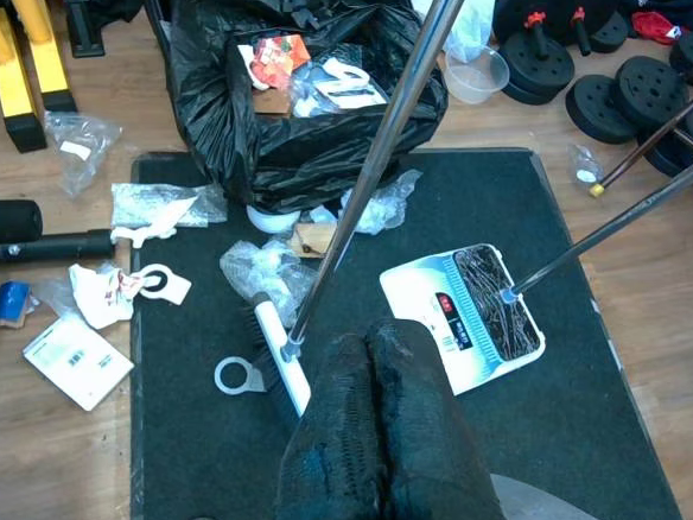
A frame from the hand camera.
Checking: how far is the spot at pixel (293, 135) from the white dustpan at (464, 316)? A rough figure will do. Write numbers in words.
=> Four hundred thirty-eight millimetres
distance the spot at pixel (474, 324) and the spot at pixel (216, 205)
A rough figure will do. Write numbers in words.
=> Five hundred seven millimetres
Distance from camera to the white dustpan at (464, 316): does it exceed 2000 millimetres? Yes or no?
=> No
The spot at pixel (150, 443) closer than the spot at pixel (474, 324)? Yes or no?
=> Yes
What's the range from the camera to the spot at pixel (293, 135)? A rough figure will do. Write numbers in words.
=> Seven hundred seventy millimetres
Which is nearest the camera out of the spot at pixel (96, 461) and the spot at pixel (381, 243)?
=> The spot at pixel (96, 461)
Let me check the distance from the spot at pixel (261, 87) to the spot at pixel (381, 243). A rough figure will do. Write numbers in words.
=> Three hundred fifty-eight millimetres
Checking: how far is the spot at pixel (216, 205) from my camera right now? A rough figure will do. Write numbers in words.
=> Eight hundred fifty-eight millimetres
